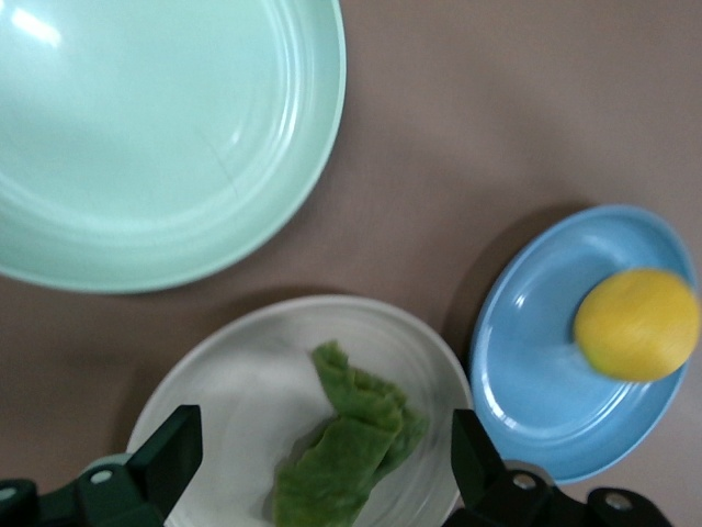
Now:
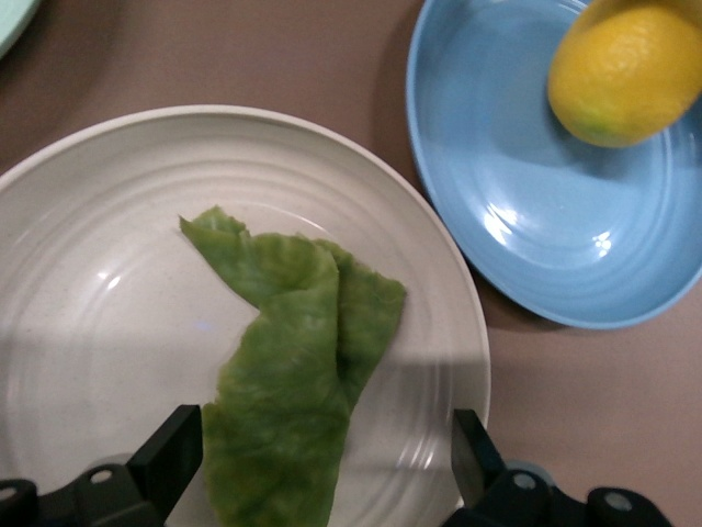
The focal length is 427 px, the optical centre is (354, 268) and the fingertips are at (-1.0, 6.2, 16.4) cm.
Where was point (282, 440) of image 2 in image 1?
[327, 500]
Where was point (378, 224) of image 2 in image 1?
[429, 376]
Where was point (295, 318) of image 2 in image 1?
[364, 441]
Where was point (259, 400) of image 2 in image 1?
[322, 475]
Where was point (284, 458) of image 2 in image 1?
[325, 510]
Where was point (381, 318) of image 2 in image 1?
[411, 442]
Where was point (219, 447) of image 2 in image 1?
[285, 489]
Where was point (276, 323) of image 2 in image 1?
[350, 434]
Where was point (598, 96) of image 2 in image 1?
[604, 353]
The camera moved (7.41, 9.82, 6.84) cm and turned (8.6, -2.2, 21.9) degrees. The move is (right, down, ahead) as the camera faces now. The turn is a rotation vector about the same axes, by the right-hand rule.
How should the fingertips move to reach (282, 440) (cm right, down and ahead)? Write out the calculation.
In image 1: (327, 500)
Lens distortion: small
With the camera's turn undone = (327, 500) rotated by (-8.6, 2.2, -21.9) degrees = (452, 579)
Shift in x = 452 - 282 = 170 px
Pixels from centre = 452 - 354 = 98 px
Depth = (focal length * move right - pixels from centre * move ahead) / shift = (427 * 7.41 - 98 * 6.84) / 170 = (3164.07 - 670.32) / 170 = 2493.75 / 170 = 14.7 cm
Right of the camera = (x - centre x) * depth / focal length = (282 - 354) * 14.7 / 427 = -2.5 cm
Down from the camera = (y - centre y) * depth / focal length = (440 - 268) * 14.7 / 427 = 5.9 cm
From the fingertips = (right, down, depth) - fingertips = (-2.5, 5.9, 14.7) - (-1.0, 6.2, 16.4) = (-1.5, -0.3, -1.7) cm
If I closed now, would that point be between the fingertips? yes
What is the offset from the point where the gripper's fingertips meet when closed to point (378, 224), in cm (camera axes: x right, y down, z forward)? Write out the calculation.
In image 1: (429, 376)
Lens distortion: small
With the camera's turn undone = (429, 376) rotated by (-8.6, 2.2, -21.9) degrees = (499, 405)
Shift in y = 405 - 224 = 181 px
Pixels from centre = 405 - 268 = 137 px
Depth = (focal length * move down - pixels from centre * move ahead) / shift = (427 * 9.82 - 137 * 6.84) / 181 = (4193.14 - 937.08) / 181 = 3256.06 / 181 = 18.0 cm
Right of the camera = (x - centre x) * depth / focal length = (378 - 354) * 18.0 / 427 = 1.0 cm
Down from the camera = (y - centre y) * depth / focal length = (224 - 268) * 18.0 / 427 = -1.9 cm
From the fingertips = (right, down, depth) - fingertips = (1.0, -1.9, 18.0) - (-1.0, 6.2, 16.4) = (2.0, -8.1, 1.6) cm
If I closed now, would that point be between the fingertips? no
